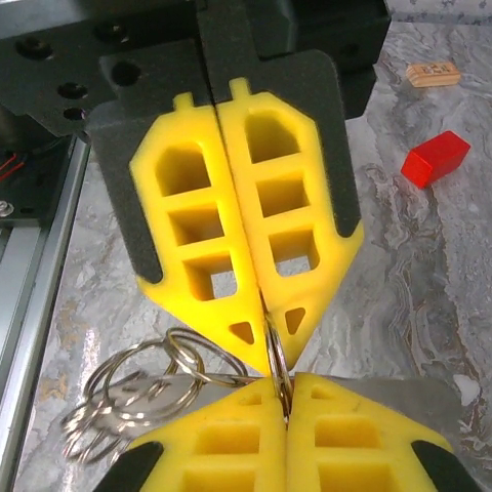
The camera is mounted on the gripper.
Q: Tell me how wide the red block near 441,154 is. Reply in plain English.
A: Something like 3.7 cm.
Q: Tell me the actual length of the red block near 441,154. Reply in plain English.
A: Approximately 6.9 cm.
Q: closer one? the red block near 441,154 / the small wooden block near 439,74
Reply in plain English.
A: The red block, by the look of it.
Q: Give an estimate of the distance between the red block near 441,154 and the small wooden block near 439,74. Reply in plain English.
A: 17.5 cm
